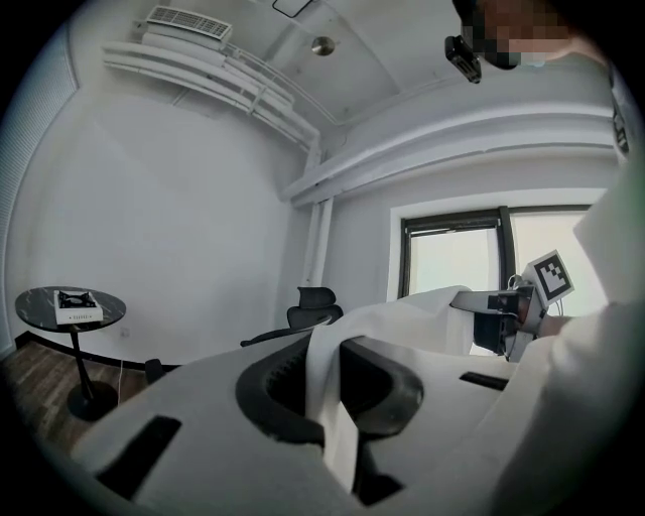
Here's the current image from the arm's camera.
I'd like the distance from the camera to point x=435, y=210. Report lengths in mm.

1191

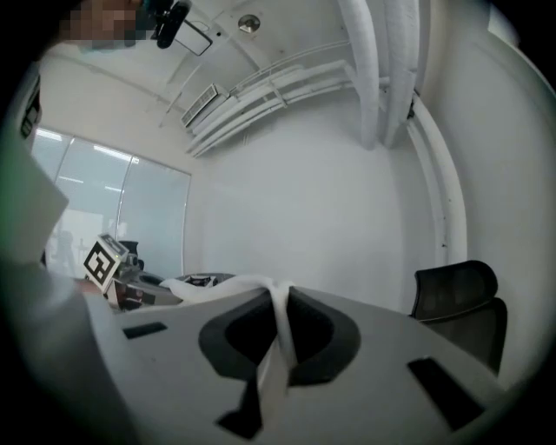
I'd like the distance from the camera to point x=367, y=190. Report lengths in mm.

1046

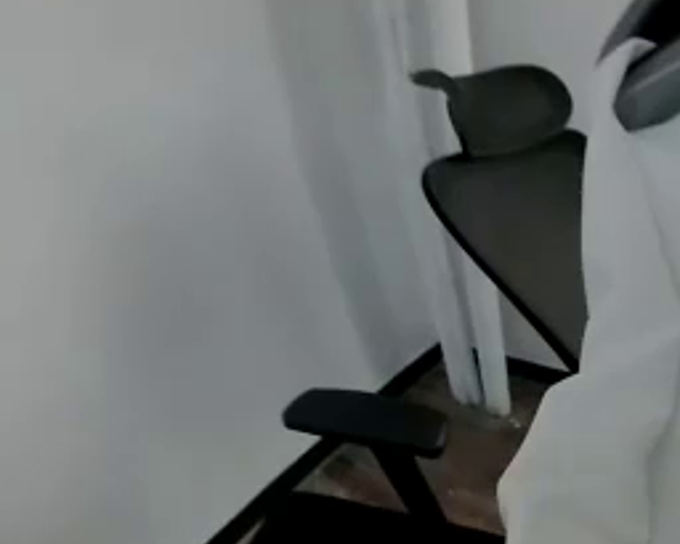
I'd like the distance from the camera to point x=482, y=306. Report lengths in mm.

1241

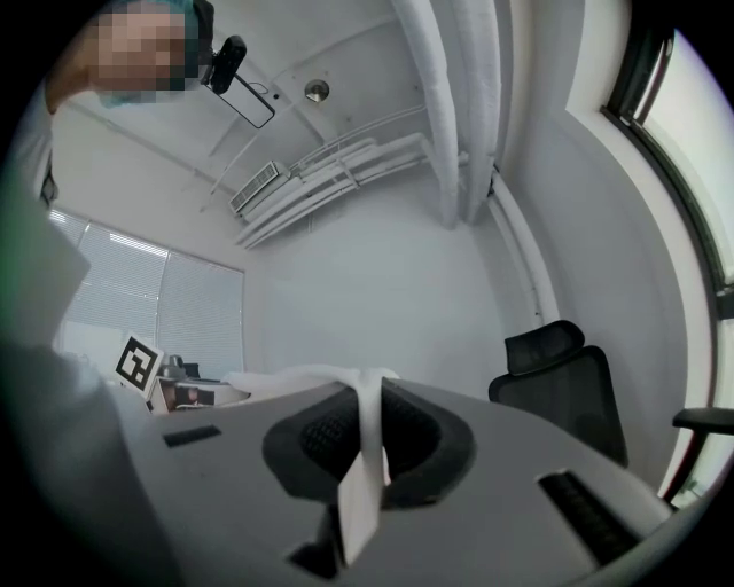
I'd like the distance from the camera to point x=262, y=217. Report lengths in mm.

2001

